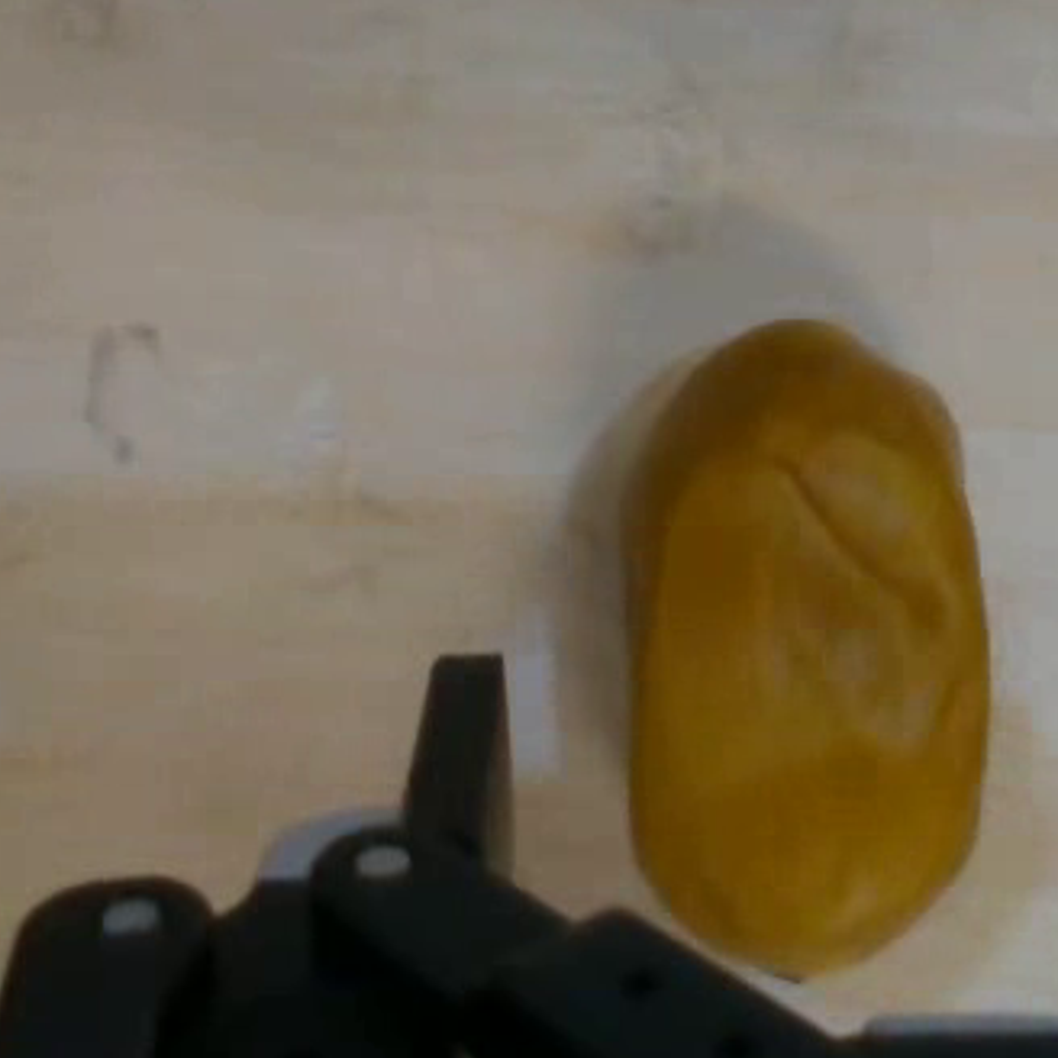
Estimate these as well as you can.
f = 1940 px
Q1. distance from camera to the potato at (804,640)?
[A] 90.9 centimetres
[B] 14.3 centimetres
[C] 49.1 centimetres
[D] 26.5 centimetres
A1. D

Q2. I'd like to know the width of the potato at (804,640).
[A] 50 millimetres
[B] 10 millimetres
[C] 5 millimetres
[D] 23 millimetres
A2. A

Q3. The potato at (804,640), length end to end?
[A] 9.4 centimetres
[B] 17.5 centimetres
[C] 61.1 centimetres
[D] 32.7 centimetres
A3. A

